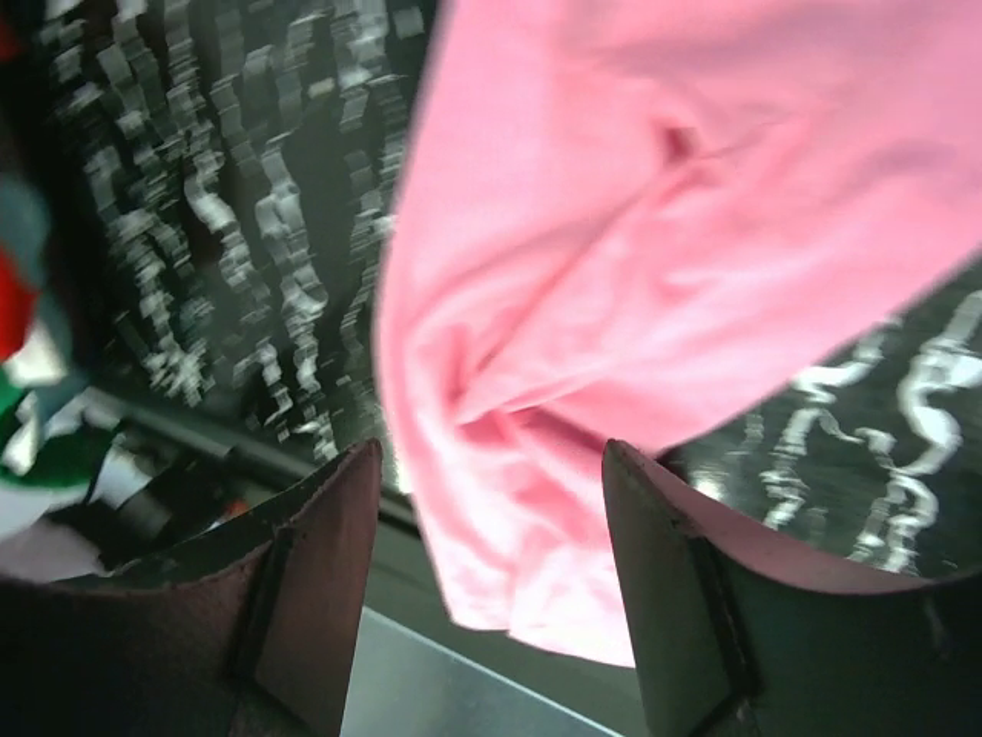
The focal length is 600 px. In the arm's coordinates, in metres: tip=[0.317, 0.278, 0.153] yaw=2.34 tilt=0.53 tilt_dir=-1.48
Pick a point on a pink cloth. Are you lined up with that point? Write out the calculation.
Pink cloth: at (645, 231)
Spot straight below the gripper: (620, 276)
Gap right in the image ≈ 0.007 m
Gap up in the image ≈ 0.021 m
Image right, in the arm's axes = (cos(yaw), sin(yaw)) = (cos(2.34), sin(2.34)) = (-0.696, 0.718)
Image up, in the arm's axes = (-sin(yaw), cos(yaw)) = (-0.718, -0.696)
Move = gap right × image right + gap up × image up = 0.007 × (-0.696, 0.718) + 0.021 × (-0.718, -0.696) = (-0.020, -0.010) m
Goal = tip + move = (0.317, 0.278) + (-0.020, -0.010) = (0.297, 0.268) m
Distance to move = √((-0.020)² + (-0.010)²) = 0.022 m
Lined up (within 0.02 m)? 0.022 ≥ 0.02, so no
